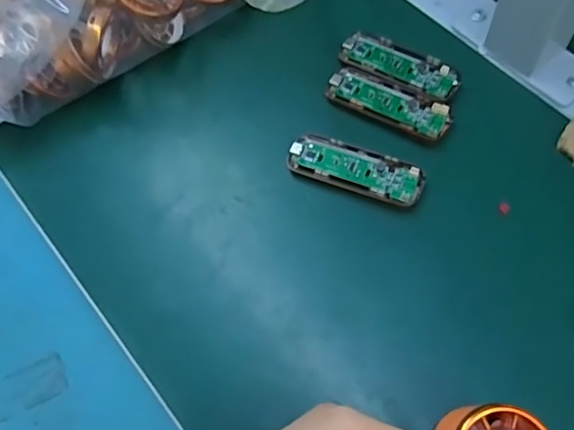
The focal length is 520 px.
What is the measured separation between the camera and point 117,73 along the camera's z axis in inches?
14.61

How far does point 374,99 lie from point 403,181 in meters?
0.064

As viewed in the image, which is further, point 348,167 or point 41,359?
point 41,359

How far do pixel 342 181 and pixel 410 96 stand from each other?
77 mm

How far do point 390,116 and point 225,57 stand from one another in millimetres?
141

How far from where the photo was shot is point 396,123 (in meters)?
0.328

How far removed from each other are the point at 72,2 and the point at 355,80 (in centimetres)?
17.9

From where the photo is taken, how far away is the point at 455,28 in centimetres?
36.3

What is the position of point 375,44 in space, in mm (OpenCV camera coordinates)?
(62, -118, 357)

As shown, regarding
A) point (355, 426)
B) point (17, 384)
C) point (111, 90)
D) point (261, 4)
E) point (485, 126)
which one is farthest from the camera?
point (17, 384)

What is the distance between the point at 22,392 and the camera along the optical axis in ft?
3.288

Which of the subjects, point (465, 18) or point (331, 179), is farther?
point (465, 18)

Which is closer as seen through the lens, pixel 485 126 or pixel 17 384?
pixel 485 126

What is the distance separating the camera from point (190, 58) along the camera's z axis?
389mm

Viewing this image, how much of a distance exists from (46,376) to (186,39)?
2.756 feet

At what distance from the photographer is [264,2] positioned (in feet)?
0.995

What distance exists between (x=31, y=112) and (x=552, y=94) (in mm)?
340

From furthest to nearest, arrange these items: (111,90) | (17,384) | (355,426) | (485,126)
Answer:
(17,384)
(111,90)
(485,126)
(355,426)

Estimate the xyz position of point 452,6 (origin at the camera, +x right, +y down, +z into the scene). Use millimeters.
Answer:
(121, -153, 373)

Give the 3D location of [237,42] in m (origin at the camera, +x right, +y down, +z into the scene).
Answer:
(-0.036, -0.129, 0.393)

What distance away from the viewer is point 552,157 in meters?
0.317

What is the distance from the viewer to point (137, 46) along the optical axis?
36.8 cm

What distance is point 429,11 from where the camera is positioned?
0.374m
